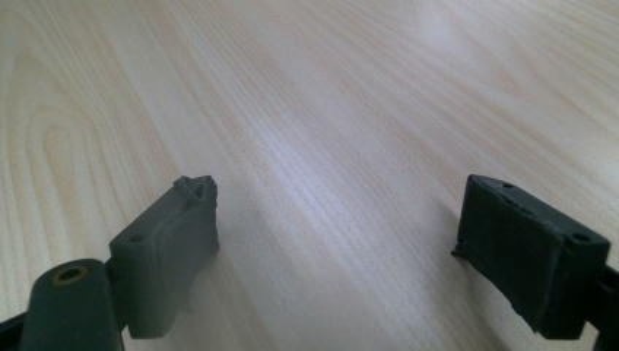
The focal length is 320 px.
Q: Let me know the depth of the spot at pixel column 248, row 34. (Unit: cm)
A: 15.3 centimetres
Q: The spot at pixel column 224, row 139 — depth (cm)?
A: 12.3 centimetres
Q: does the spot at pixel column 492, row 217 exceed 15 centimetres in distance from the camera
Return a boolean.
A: false
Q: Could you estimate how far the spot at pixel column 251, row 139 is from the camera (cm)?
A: 12.3 centimetres
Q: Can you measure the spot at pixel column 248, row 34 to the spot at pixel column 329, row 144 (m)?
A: 0.074 metres
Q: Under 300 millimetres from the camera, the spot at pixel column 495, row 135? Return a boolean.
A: true
